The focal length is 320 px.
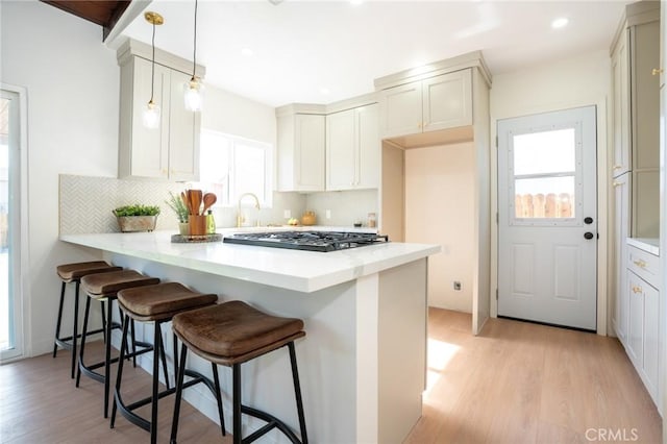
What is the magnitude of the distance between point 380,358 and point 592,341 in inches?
101

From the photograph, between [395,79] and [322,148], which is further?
[322,148]

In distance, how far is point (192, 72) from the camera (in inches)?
124

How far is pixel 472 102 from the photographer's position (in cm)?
292

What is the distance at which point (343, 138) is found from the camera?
4.14m

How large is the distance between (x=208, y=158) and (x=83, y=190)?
50.7 inches

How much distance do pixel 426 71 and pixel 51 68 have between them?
324 cm

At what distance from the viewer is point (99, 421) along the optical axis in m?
1.69

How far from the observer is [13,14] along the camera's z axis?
7.65 feet

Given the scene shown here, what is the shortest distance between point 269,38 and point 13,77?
75.6 inches

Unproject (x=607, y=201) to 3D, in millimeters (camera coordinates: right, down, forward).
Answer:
(2489, -185, 2883)

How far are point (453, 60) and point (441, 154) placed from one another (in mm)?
1081

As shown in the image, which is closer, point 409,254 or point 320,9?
point 409,254

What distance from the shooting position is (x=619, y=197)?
8.55 ft

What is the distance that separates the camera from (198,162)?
10.7 feet

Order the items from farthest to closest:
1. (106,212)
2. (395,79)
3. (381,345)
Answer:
1. (395,79)
2. (106,212)
3. (381,345)

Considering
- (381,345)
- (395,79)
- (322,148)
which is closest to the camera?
(381,345)

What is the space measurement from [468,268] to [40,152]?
13.6 feet

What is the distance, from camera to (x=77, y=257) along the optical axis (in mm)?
2691

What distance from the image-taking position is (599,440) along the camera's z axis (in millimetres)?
1544

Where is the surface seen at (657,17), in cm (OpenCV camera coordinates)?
(229, -145, 224)

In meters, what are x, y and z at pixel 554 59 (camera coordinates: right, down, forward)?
(2.13, -1.56, 3.04)
